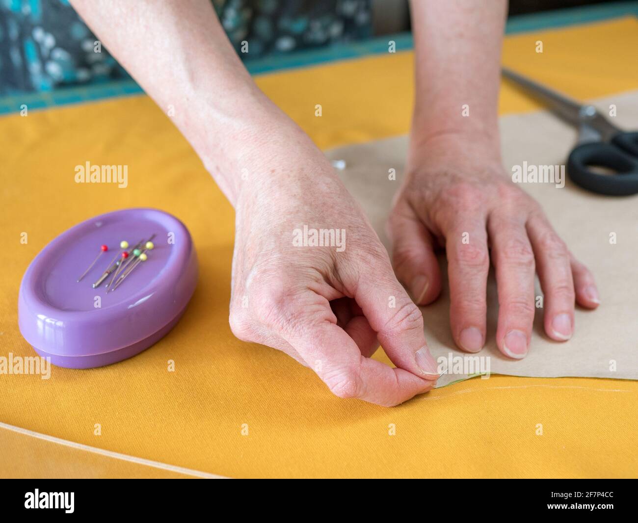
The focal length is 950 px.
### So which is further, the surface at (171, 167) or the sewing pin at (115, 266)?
The surface at (171, 167) is further.

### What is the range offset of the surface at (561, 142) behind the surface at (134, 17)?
Looks like 15 cm.

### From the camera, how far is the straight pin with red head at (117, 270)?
Approximately 46 cm.

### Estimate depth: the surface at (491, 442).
41 cm.

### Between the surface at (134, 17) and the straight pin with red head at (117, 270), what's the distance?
It's about 12 cm.

